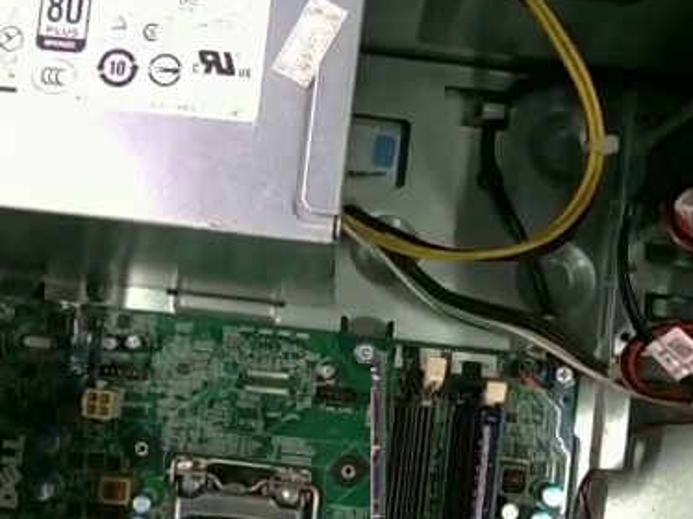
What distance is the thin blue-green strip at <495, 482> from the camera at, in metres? Around 0.245 m.
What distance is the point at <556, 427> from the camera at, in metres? Around 0.263 m.
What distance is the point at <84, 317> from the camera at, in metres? Around 0.264 m.
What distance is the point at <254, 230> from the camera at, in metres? Around 0.127 m.
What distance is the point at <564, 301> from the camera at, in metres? Around 0.280 m.
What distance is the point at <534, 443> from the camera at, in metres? Around 0.262 m.
